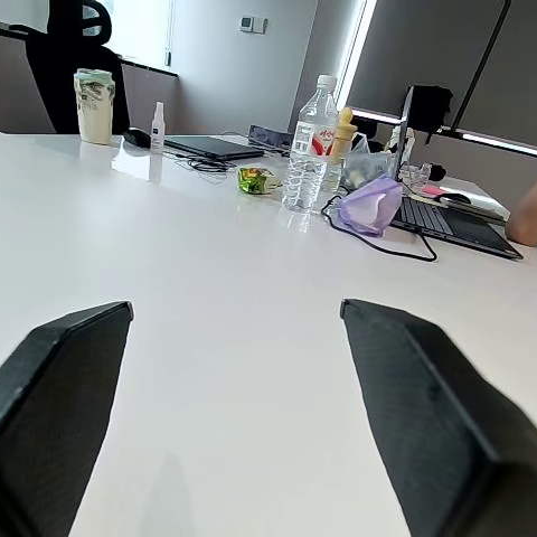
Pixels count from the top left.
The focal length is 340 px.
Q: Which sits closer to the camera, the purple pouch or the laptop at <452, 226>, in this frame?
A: purple pouch
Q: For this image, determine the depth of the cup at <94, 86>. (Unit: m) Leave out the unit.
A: 0.741
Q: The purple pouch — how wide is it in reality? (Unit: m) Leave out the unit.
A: 0.078
